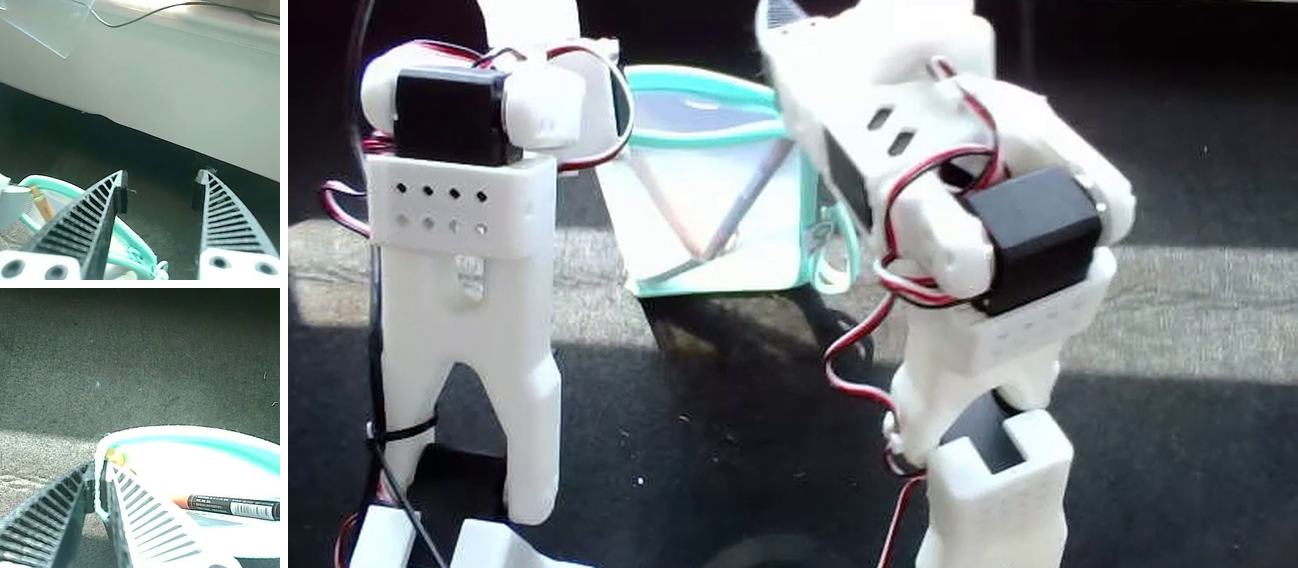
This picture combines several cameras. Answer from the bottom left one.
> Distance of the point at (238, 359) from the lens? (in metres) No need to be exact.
~0.28 metres.
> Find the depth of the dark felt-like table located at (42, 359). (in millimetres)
~264 millimetres.
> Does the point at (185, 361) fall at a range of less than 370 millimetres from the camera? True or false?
True.
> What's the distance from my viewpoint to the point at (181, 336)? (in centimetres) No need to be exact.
~27 centimetres.
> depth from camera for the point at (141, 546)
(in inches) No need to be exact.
~3 inches.
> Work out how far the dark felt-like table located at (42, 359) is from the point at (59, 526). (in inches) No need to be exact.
~8 inches.
